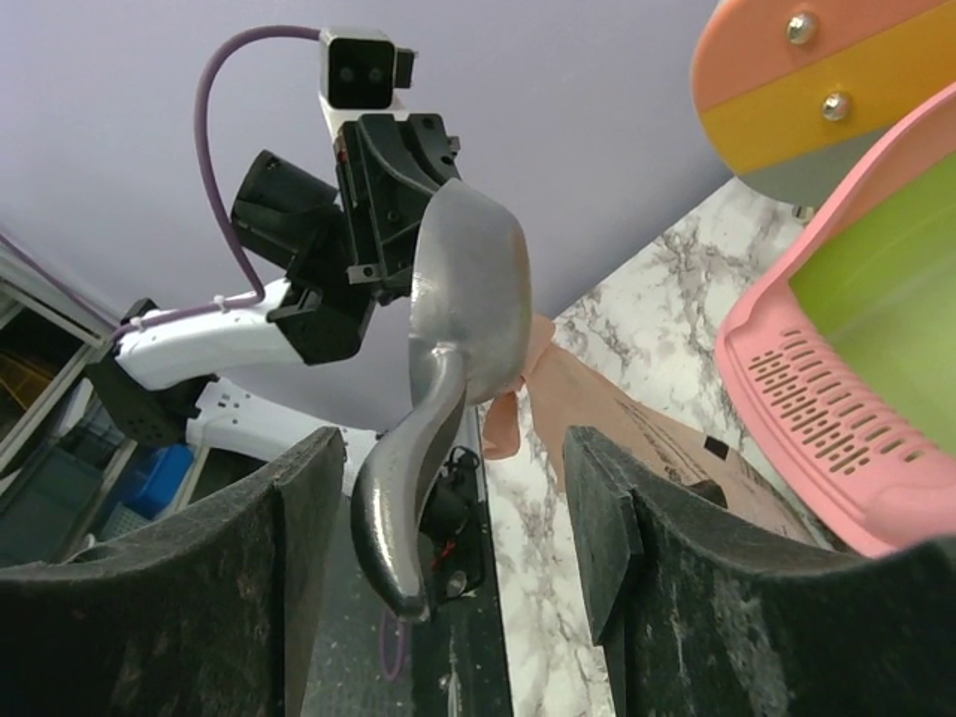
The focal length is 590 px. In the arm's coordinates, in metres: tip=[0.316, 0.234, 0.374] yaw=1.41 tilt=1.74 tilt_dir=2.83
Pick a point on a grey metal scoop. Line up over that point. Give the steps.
Grey metal scoop: pixel (469, 335)
Where the gripper would land: (453, 433)
Offset right in the picture ≈ 0.001 m
Offset up in the picture ≈ 0.048 m
Picture right, in the arm's axes = (cos(yaw), sin(yaw)) = (cos(1.41), sin(1.41)) = (0.160, 0.987)
Picture up, in the arm's axes = (-sin(yaw), cos(yaw)) = (-0.987, 0.160)
Move = offset right × picture right + offset up × picture up = 0.001 × (0.160, 0.987) + 0.048 × (-0.987, 0.160) = (-0.047, 0.009) m
New position = tip + move = (0.316, 0.234) + (-0.047, 0.009) = (0.269, 0.243) m
Length of the move = √((-0.047)² + 0.009²) = 0.048 m
Lined up to begin with (within 0.02 m)? 0.048 ≥ 0.02, so no
